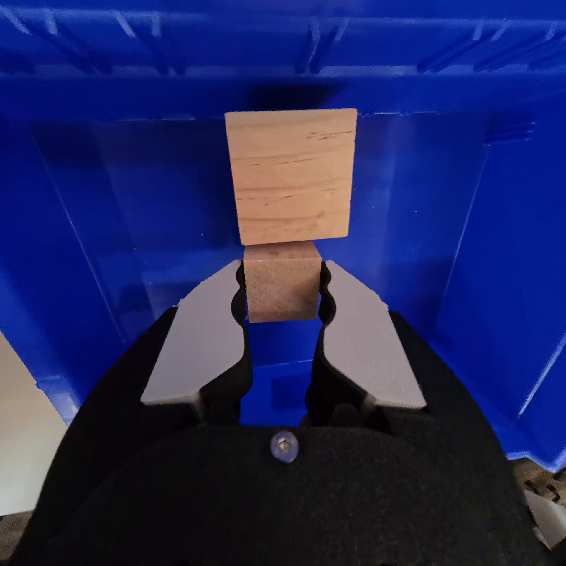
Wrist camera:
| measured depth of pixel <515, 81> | 4.0 in. |
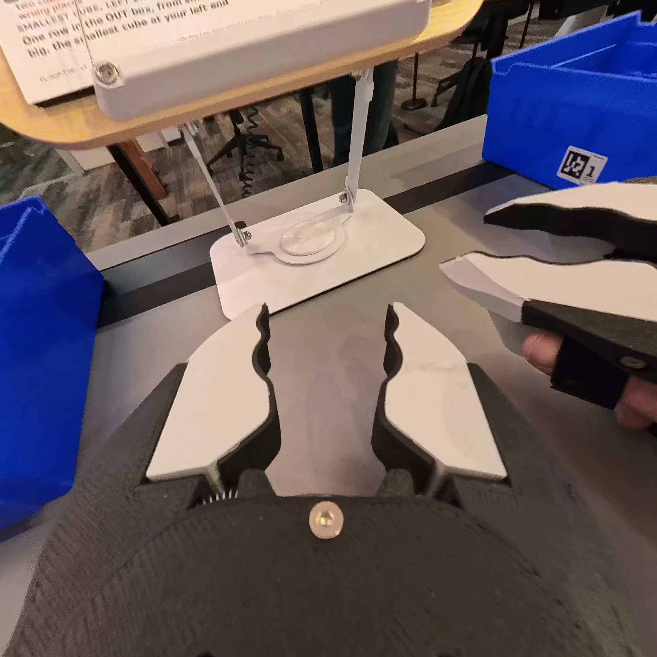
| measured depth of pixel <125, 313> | 12.0 in. |
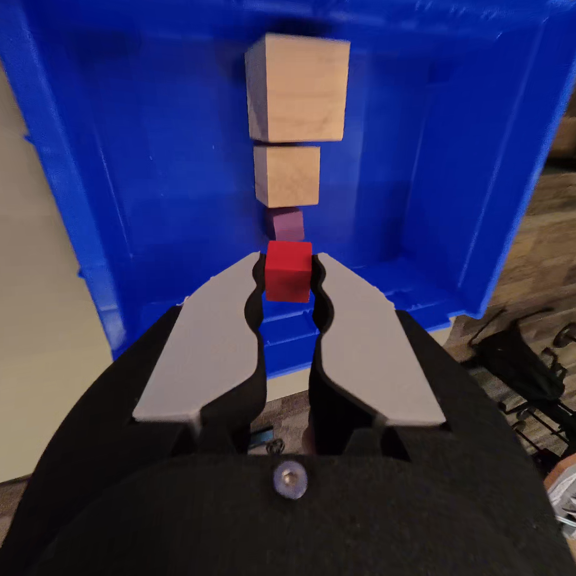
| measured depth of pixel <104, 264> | 6.9 in. |
